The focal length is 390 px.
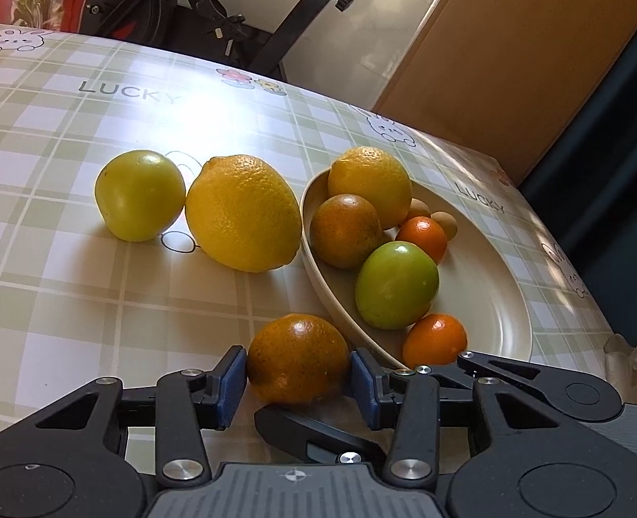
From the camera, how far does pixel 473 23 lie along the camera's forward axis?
20.42 inches

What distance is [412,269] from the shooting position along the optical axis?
20.1 cm

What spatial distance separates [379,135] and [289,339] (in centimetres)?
35.6

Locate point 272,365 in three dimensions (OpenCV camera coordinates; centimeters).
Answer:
(-1.6, 3.8, 13.4)

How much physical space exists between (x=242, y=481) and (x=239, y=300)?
0.471 feet

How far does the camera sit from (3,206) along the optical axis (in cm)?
15.8

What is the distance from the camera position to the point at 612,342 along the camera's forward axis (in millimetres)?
350

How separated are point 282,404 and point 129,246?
114 millimetres

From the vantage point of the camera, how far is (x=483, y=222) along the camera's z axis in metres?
0.407

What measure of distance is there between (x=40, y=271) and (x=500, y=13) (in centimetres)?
69.0

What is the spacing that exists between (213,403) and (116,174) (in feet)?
0.401

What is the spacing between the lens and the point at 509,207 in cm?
49.0

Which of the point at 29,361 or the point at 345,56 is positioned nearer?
the point at 29,361

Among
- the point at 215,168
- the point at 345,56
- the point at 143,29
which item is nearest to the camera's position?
the point at 215,168

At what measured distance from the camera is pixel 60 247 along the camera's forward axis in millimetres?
164

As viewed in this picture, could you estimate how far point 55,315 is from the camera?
0.142m

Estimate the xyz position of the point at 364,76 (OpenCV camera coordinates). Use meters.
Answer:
(0.173, -0.658, 1.291)

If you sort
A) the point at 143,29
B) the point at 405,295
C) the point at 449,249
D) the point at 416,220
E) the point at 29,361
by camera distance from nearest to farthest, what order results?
the point at 29,361, the point at 405,295, the point at 416,220, the point at 449,249, the point at 143,29

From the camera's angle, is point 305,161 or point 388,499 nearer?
point 388,499

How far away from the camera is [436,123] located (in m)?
0.652

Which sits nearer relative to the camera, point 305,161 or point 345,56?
point 305,161

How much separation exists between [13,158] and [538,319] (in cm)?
44.5

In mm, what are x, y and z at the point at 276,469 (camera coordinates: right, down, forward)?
(-7, 36, 60)
